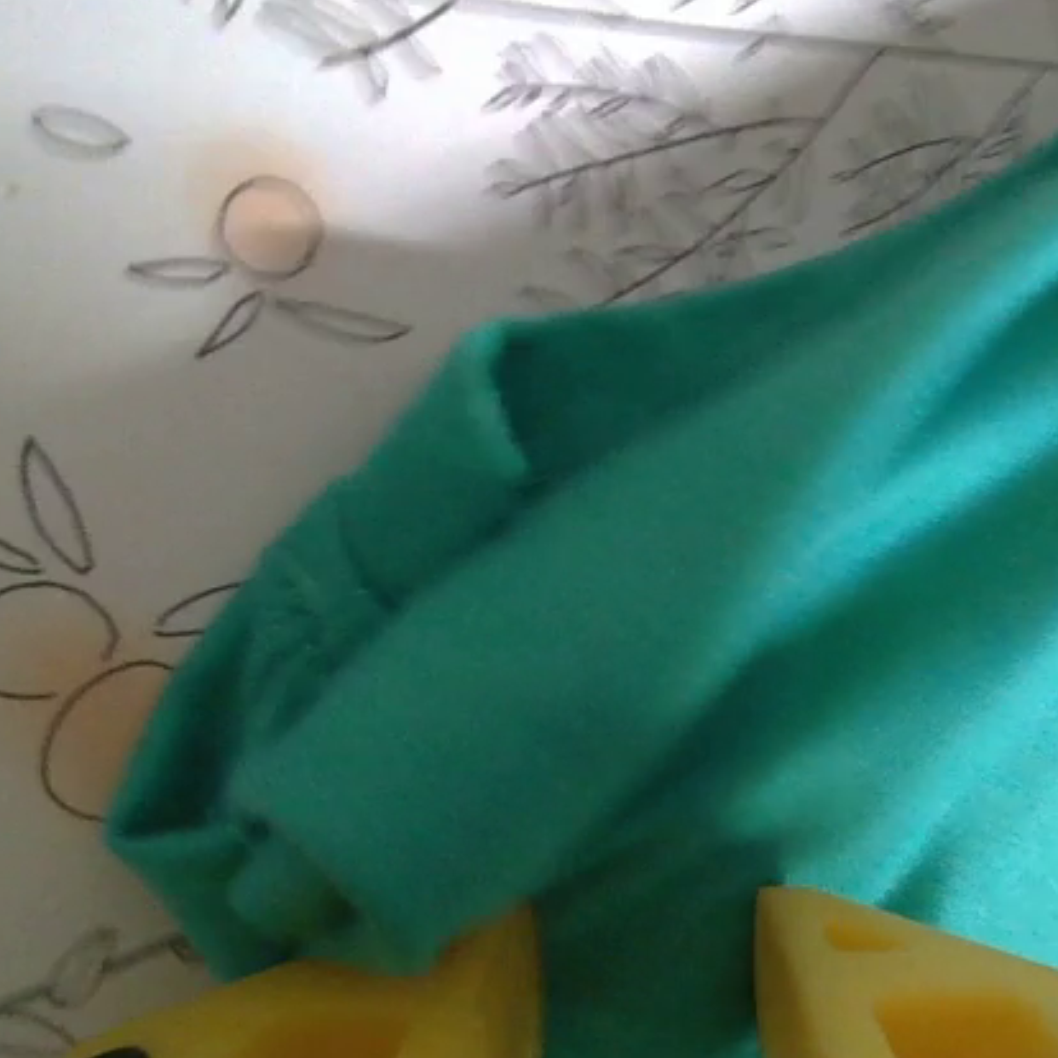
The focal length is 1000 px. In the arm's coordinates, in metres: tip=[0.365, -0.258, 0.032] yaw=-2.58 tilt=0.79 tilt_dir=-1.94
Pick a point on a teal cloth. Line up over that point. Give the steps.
Teal cloth: at (957, 573)
Where the gripper would land: (641, 933)
Gap right in the picture ≈ 0.034 m
Gap up in the picture ≈ 0.034 m
Picture right, in the arm's axes = (cos(yaw), sin(yaw)) = (cos(-2.58), sin(-2.58)) = (-0.846, -0.533)
Picture up, in the arm's axes = (-sin(yaw), cos(yaw)) = (0.533, -0.846)
Move = gap right × picture right + gap up × picture up = 0.034 × (-0.846, -0.533) + 0.034 × (0.533, -0.846) = (-0.011, -0.047) m
New position = tip + move = (0.365, -0.258) + (-0.011, -0.047) = (0.354, -0.305) m
Length of the move = √((-0.011)² + (-0.047)²) = 0.048 m
Lined up before the move (within 0.02 m)? 0.048 ≥ 0.02, so no
